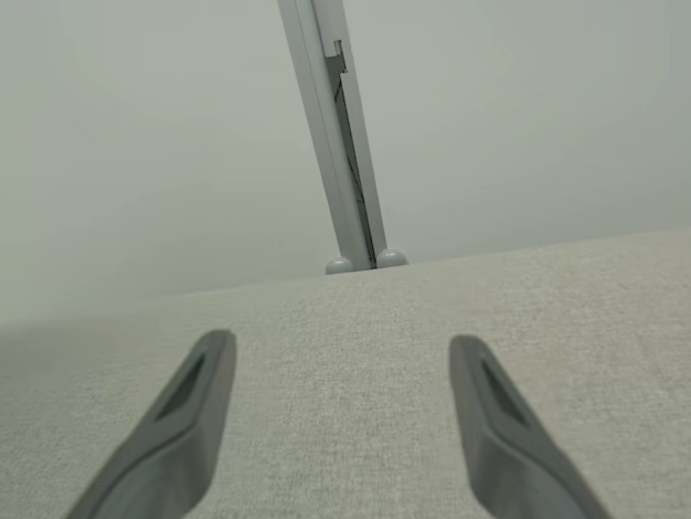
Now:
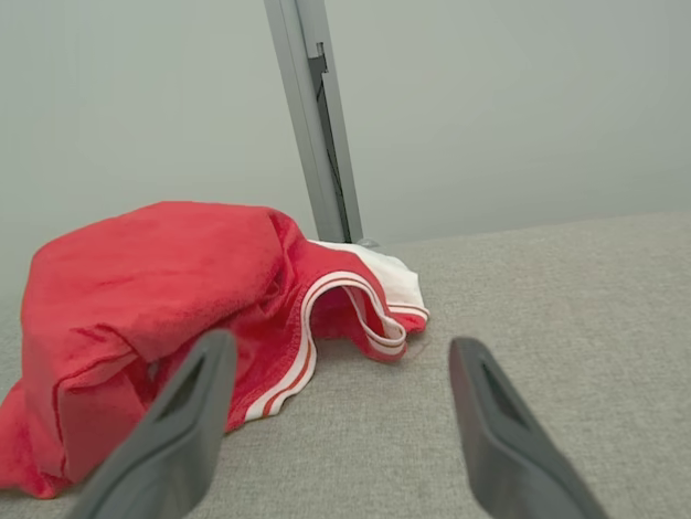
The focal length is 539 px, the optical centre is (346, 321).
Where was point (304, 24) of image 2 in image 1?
[319, 20]
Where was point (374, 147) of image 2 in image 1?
[398, 151]
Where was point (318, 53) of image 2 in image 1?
[336, 52]
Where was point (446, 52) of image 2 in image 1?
[475, 46]
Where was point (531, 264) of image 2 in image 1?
[587, 289]
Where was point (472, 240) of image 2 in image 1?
[514, 257]
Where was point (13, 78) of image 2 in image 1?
[16, 89]
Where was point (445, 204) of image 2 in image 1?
[474, 210]
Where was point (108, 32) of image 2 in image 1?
[113, 36]
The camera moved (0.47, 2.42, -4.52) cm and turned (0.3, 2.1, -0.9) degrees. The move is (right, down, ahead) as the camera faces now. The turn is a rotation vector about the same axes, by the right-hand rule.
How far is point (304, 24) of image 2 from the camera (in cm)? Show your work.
Match in image 1: (319, 20)
Lens distortion: small
Corrected for the turn = (319, 20) rotated by (-0.3, -2.1, 0.9) degrees = (304, 22)
Parallax in y = 22 - 24 = -2 px, too small to triangulate
Estimated depth ≈ 62.0 cm
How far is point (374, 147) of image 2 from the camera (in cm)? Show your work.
Match in image 1: (398, 151)
Lens distortion: small
Corrected for the turn = (398, 151) rotated by (-0.3, -2.1, 0.9) degrees = (381, 155)
Parallax in y = 155 - 147 = 8 px, too small to triangulate
Estimated depth ≈ 68.4 cm
